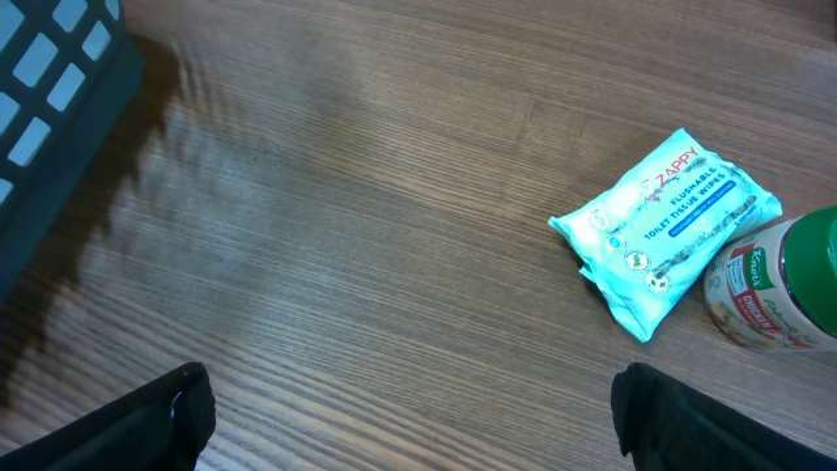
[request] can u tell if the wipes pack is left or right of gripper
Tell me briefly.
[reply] Easy: right.
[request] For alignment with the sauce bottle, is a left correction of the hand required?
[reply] nope
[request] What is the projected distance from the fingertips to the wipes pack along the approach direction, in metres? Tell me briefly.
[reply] Roughly 0.149 meters ahead of the tips.
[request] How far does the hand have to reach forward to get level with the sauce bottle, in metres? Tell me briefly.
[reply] Approx. 0.105 meters.
